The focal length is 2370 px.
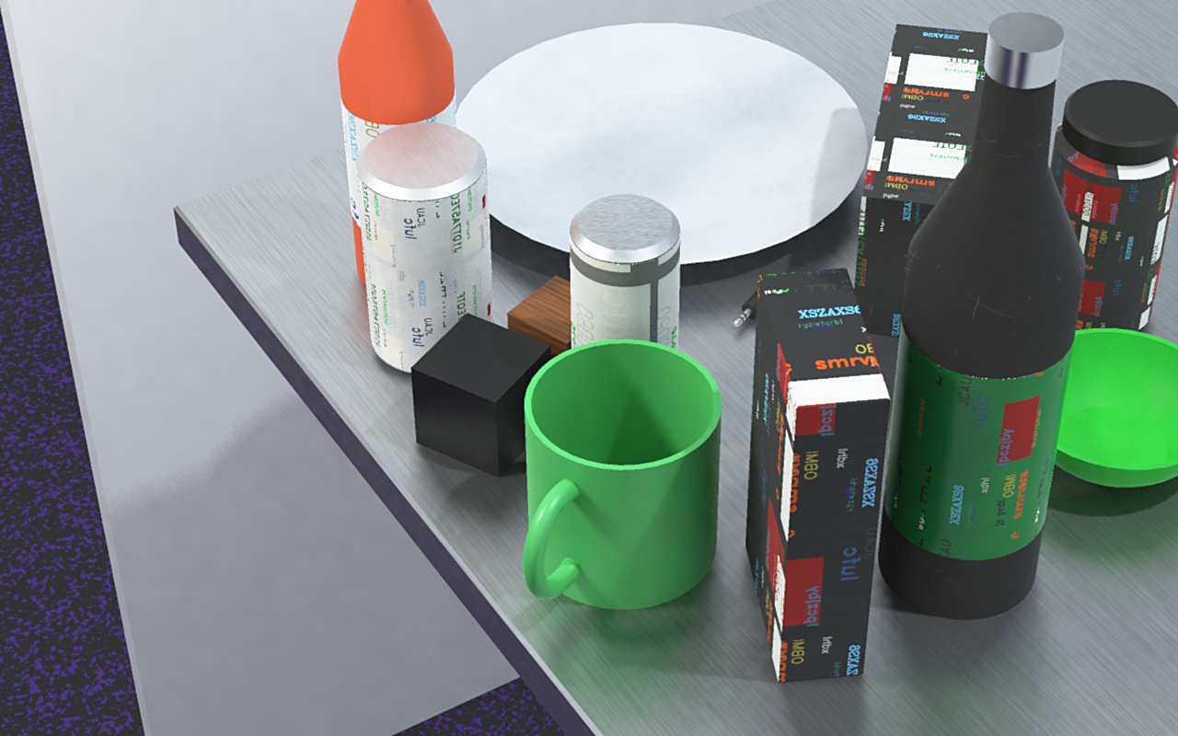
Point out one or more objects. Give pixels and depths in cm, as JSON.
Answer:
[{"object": "can", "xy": [423, 236], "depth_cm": 118.9}, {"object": "bottle", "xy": [985, 350], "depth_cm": 101.0}]

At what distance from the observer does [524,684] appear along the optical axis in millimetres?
2178

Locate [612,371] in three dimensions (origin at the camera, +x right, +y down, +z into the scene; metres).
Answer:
(0.011, 0.002, 1.143)

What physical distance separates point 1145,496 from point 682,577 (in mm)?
242

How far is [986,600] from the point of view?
1.110 meters

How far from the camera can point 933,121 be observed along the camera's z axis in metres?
1.269

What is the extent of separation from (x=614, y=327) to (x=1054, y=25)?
11.12 inches

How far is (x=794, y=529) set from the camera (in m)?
1.024

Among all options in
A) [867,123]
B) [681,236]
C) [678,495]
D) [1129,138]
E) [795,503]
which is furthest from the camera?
[867,123]

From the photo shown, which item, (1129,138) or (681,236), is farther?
(681,236)

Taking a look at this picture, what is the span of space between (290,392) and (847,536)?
86.7 centimetres

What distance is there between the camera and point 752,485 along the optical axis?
1.115m

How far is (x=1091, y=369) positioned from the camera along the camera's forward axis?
1.226 metres

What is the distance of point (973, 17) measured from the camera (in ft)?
4.973

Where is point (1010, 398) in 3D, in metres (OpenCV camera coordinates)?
(0.183, 0.013, 1.027)

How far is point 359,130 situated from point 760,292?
0.292 m

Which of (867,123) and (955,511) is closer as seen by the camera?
(955,511)

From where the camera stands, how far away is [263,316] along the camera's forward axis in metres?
1.294
